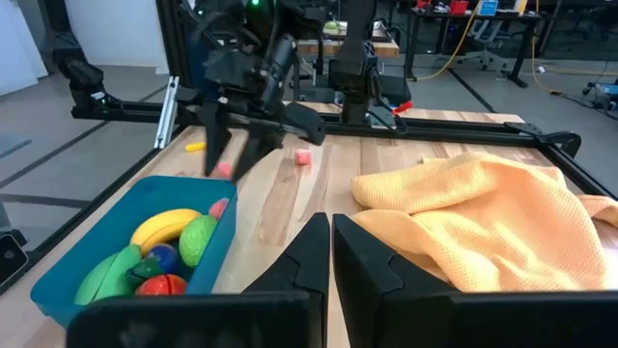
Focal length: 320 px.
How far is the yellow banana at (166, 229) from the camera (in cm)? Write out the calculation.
True size ~ 3.3 cm
Endpoints: (158, 214), (171, 239)
Size in pixels = sqrt((171 - 158)**2 + (239 - 214)**2) = 28 px
Distance from the camera = focal length * true size / size in pixels = 320 * 3.3 / 28 = 37.7 cm
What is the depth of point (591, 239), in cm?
34.2
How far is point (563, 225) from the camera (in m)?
0.36
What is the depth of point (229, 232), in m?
0.37
